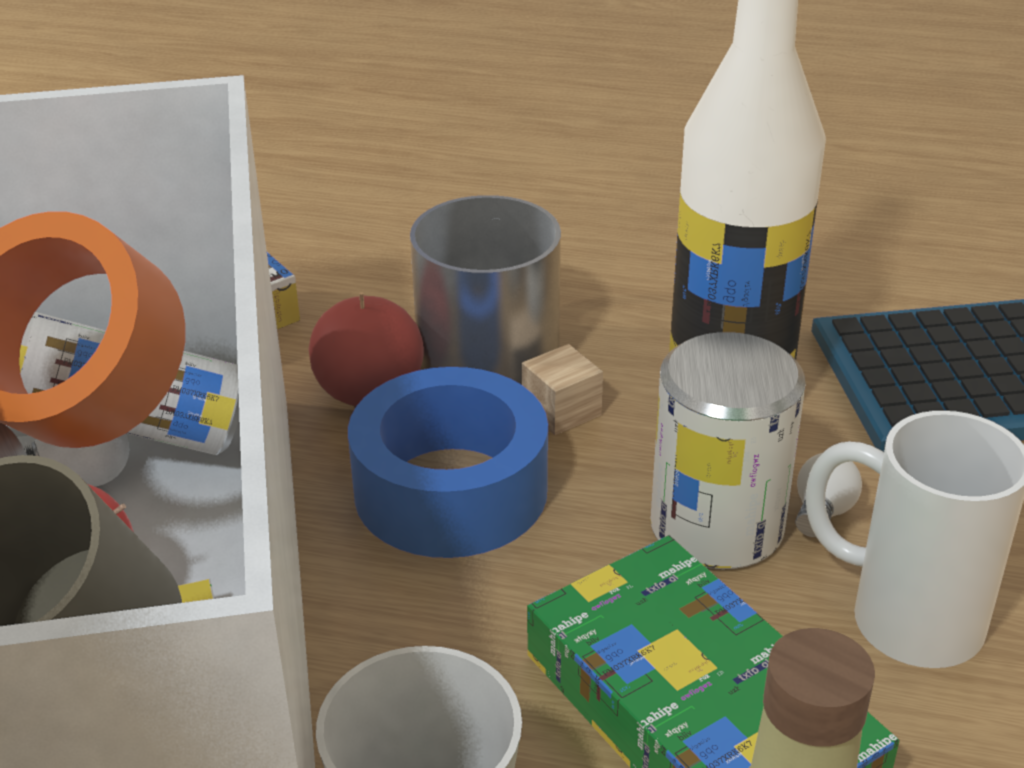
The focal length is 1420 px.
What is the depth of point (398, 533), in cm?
77.6
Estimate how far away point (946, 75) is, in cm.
126.6
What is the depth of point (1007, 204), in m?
1.081
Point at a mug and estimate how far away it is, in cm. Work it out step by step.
Position in the image: (486, 302)
Edges: (413, 290), (559, 290)
Apparent size = 559 - 413 = 146 px
Real size: about 8.9 cm
Depth = focal length * real size / apparent size = 1420 * 8.9 / 146 = 86.6 cm
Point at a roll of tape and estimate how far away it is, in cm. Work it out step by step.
Position in the image: (454, 496)
Edges: (351, 462), (547, 462)
Apparent size = 547 - 351 = 196 px
Real size: about 10.7 cm
Depth = focal length * real size / apparent size = 1420 * 10.7 / 196 = 77.5 cm
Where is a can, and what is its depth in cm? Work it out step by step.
Position in the image: (726, 447)
Edges: (719, 568), (735, 333)
Apparent size = sqrt((735 - 719)^2 + (568 - 333)^2) = 236 px
Real size: about 12.5 cm
Depth = focal length * real size / apparent size = 1420 * 12.5 / 236 = 75.2 cm
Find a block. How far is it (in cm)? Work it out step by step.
Position in the image: (564, 387)
Edges: (550, 351), (581, 422)
Apparent size = sqrt((581 - 550)^2 + (422 - 351)^2) = 77 px
Real size: about 4.7 cm
Depth = focal length * real size / apparent size = 1420 * 4.7 / 77 = 86.7 cm
